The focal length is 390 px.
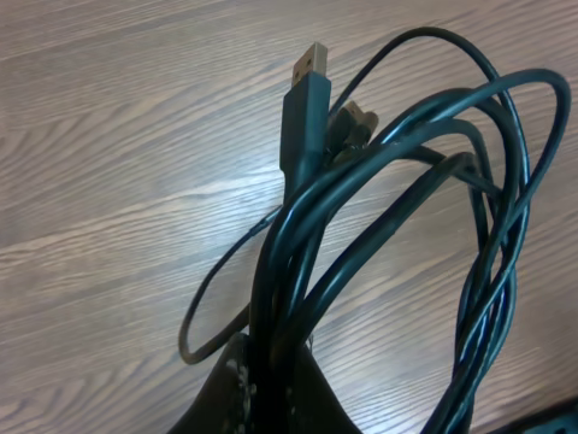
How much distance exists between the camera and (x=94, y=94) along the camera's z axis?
17.58 inches

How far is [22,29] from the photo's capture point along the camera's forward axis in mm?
446

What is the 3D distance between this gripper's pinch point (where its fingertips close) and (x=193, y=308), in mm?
358

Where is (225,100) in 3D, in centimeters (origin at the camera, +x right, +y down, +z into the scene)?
(-7.5, -13.8, 46.2)

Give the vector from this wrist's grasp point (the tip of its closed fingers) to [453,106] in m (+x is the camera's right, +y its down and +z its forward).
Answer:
(0.048, -0.063, 0.011)

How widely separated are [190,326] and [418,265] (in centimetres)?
27.1

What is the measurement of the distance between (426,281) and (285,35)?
0.34 meters

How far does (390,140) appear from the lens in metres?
0.10

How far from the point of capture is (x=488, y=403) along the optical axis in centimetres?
45.7

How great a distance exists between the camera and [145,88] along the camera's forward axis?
1.488 ft

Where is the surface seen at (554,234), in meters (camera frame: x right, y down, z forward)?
(0.326, 0.021, 0.488)

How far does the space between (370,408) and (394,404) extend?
0.03 meters

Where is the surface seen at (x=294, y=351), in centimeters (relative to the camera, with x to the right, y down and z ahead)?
(0.1, 2.9, 8.4)

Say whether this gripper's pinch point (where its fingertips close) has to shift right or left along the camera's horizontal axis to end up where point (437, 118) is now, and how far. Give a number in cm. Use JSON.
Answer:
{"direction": "right", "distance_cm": 4.3}

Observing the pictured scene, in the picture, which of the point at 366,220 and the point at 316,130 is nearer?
the point at 316,130

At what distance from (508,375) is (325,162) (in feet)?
1.59

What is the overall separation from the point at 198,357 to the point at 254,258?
12.4cm

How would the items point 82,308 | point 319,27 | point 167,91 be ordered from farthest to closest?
point 319,27 > point 167,91 > point 82,308

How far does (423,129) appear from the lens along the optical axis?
102mm

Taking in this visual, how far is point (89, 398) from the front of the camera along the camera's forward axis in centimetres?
41.0

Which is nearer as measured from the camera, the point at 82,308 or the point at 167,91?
the point at 82,308

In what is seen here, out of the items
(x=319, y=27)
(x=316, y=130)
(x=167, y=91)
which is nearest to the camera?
(x=316, y=130)

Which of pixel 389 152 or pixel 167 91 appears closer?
pixel 389 152

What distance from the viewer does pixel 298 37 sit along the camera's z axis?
48.1 centimetres

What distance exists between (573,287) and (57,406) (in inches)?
24.03

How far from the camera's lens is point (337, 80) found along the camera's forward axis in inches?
18.90

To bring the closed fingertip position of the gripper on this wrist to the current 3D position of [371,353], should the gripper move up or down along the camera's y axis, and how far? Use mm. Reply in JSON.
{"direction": "down", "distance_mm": 122}
